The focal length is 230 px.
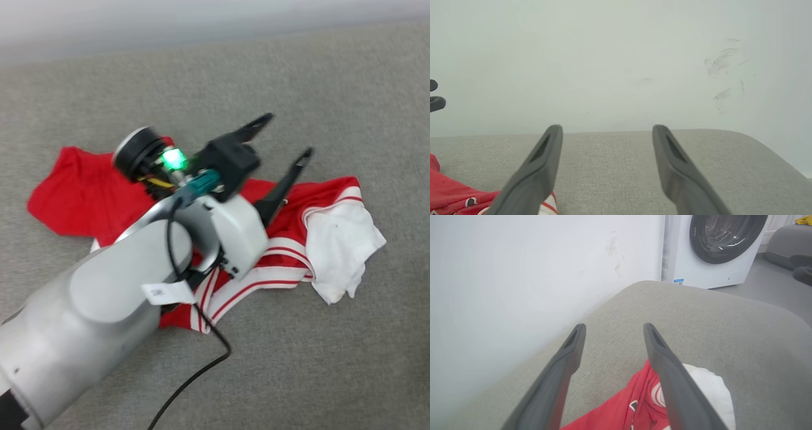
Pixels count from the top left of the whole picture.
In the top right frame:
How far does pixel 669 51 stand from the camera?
59.3 cm

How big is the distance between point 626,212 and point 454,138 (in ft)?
1.306

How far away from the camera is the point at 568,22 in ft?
1.791

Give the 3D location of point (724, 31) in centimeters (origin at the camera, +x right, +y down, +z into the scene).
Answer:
(25.6, -18.9, 58.8)

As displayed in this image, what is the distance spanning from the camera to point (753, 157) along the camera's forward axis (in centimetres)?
40.3

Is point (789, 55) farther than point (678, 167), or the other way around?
point (789, 55)

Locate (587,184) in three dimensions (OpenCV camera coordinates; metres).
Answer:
(-0.046, 0.107, 0.310)

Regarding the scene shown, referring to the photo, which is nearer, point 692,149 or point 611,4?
point 692,149

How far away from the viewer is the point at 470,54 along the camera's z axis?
1.792 ft

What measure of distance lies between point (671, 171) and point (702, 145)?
0.377 metres

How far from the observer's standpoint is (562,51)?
1.861 ft

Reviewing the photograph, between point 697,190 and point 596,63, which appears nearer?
point 697,190

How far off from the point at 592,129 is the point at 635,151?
27.1cm

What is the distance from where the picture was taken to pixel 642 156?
38.4 cm

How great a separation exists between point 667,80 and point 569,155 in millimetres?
352

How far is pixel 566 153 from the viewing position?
1.275 feet

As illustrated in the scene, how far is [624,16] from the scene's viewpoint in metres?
0.555

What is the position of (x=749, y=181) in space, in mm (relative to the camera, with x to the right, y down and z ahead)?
(189, 108, 340)

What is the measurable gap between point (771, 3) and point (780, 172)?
42.4cm

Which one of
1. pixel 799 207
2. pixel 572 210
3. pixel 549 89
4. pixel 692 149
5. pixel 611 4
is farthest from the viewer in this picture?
pixel 549 89

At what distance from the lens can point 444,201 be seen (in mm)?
224

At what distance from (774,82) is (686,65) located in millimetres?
255

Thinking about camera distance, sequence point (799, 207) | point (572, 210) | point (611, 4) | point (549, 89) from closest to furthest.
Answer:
point (572, 210), point (799, 207), point (611, 4), point (549, 89)
